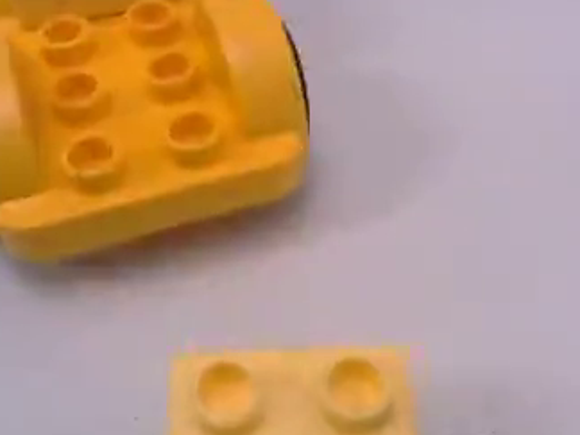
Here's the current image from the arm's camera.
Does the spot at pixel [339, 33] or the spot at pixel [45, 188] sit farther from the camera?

spot at pixel [339, 33]

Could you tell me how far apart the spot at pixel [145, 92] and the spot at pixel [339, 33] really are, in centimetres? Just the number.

6.2

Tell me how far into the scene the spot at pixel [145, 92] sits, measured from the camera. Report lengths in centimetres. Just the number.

12.4

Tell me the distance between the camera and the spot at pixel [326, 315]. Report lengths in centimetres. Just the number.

12.1

